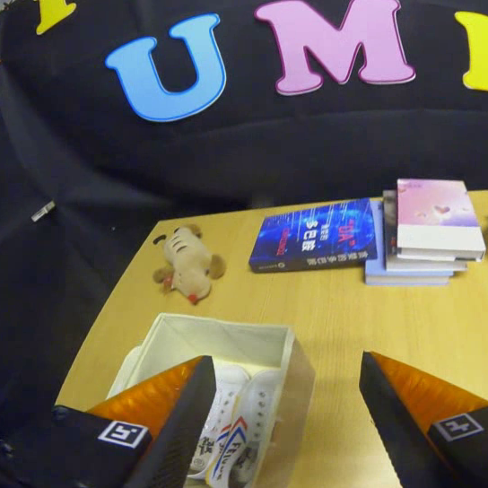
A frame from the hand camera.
Input: Estimate depth: the small plush toy at (195, 267).
Output: 61.9 cm
Input: Which one is more distant from the lens: the blue book at (322, 236) or the white canvas shoe at (247, 420)?
Output: The blue book
Input: How much does the blue book at (322, 236) measure along its longest side?
Output: 26.0 cm
